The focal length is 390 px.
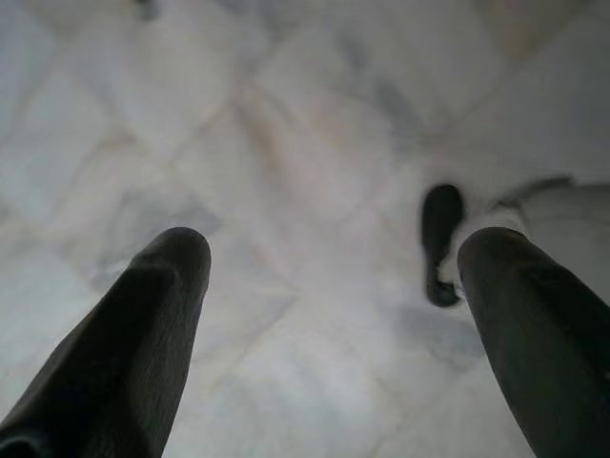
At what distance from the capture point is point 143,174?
631 mm

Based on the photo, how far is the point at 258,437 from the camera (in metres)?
0.646

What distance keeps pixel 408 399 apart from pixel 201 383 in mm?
341

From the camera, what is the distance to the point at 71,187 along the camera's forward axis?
25.62 inches

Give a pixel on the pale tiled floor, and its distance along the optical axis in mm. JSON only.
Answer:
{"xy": [286, 143], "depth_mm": 608}

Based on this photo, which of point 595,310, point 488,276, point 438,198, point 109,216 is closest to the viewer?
point 595,310

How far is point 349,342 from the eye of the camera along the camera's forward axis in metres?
0.624

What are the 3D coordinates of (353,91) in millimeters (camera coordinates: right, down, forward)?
(68, -210, 595)

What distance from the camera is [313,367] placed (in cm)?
63.1

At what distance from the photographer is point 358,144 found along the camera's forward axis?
59.9 cm

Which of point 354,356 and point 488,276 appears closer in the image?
point 488,276

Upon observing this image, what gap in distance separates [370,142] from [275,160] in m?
0.149

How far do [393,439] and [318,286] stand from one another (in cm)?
27.6

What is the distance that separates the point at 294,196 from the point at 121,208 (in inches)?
11.33

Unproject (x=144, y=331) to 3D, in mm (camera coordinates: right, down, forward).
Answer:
(-26, 17, 62)

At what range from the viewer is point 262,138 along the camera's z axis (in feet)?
2.003

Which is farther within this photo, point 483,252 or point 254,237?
point 254,237

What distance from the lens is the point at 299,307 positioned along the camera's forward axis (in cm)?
62.6
